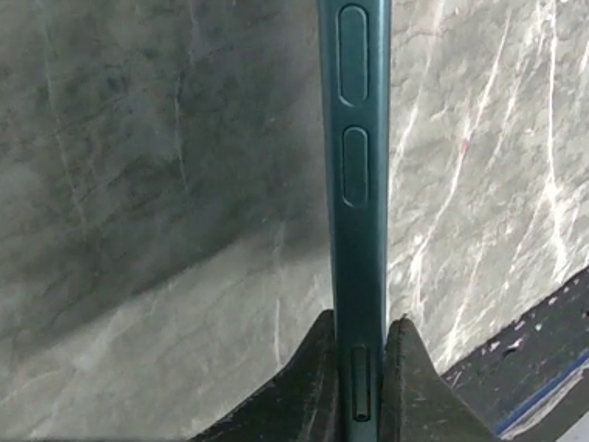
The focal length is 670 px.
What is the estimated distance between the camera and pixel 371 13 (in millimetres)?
87

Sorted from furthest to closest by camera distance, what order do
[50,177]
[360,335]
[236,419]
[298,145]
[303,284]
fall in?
[303,284], [298,145], [50,177], [360,335], [236,419]

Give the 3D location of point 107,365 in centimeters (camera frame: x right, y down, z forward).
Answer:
(-4.3, 3.4, 16.4)

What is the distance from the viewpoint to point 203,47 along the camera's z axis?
144 millimetres

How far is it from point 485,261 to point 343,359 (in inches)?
5.71

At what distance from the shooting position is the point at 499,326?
269 mm

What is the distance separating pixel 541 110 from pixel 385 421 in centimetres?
16.7

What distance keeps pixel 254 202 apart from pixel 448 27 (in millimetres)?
72

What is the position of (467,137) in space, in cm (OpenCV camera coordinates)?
(5.4, -2.6, 20.5)

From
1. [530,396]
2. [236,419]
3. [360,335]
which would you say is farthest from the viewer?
[530,396]

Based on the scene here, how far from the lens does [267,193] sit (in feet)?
0.556

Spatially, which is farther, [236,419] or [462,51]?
[462,51]

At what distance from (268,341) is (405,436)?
11.5 cm

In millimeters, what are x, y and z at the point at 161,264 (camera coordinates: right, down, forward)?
(-30, 10, 161)

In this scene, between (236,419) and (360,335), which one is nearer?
(236,419)

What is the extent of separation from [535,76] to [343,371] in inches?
5.68

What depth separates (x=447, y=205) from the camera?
214 millimetres

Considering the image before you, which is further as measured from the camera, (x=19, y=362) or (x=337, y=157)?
(x=19, y=362)

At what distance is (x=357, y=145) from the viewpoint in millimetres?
95

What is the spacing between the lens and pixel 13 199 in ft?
0.445

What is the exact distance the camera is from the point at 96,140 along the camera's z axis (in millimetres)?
140

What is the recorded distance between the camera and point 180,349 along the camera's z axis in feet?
0.574

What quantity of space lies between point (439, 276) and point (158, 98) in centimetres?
12.2
